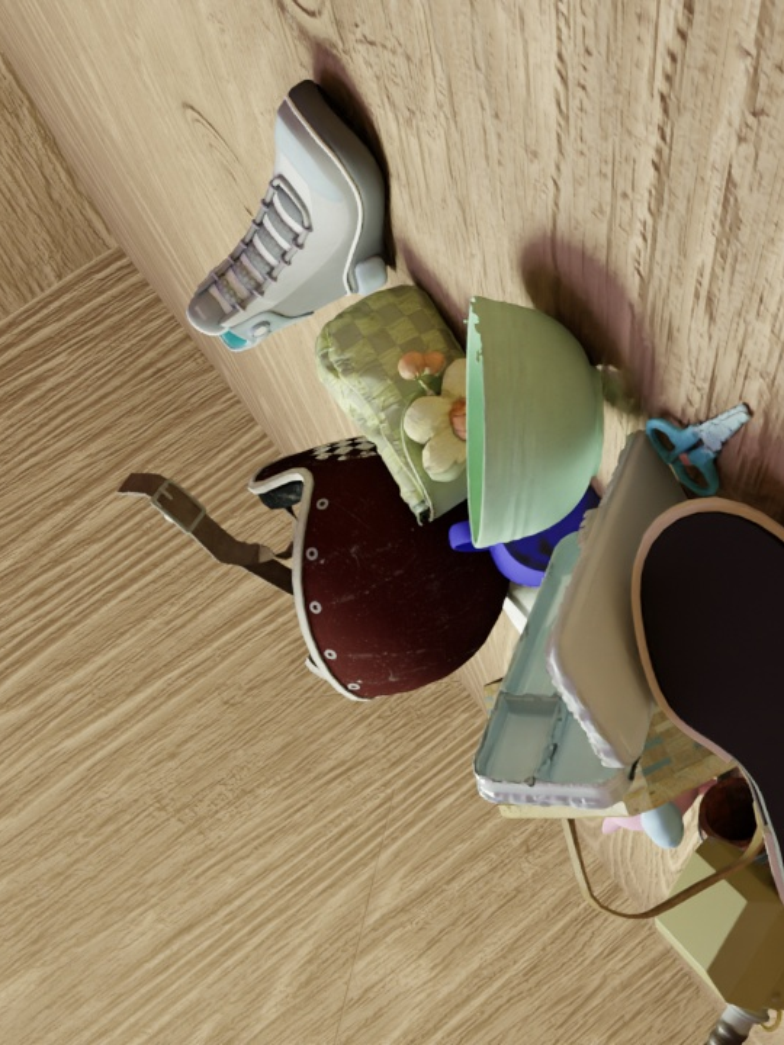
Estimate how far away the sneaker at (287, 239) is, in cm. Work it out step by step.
Opposite edges: (318, 84), (201, 333)
Physical span across the view ≈ 20.2 cm
Span in pixels = √((318 − 201)² + (333 − 84)²) = 275 px
Focal length ≈ 1330 px
Depth = focal length × physical span / span in pixels = 1330 × 20.2 / 275 = 97.7 cm
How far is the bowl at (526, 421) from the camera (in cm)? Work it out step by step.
Opposite edges: (506, 302), (506, 543)
Physical span across the view ≈ 14.4 cm
Span in pixels = 543 − 302 = 241 px
Depth = focal length × physical span / span in pixels = 1330 × 14.4 / 241 = 79.5 cm
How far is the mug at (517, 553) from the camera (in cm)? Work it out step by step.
Opposite edges: (449, 542), (600, 501)
Physical span across the view ≈ 11.9 cm
Span in pixels = √((600 − 449)² + (542 − 501)²) = 156 px
Depth = focal length × physical span / span in pixels = 1330 × 11.9 / 156 = 101.5 cm
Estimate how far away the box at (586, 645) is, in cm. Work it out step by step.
Opposite edges: (644, 432), (507, 805)
Physical span across the view ≈ 22.6 cm
Span in pixels = √((644 − 507)² + (805 − 432)²) = 397 px
Depth = focal length × physical span / span in pixels = 1330 × 22.6 / 397 = 75.7 cm
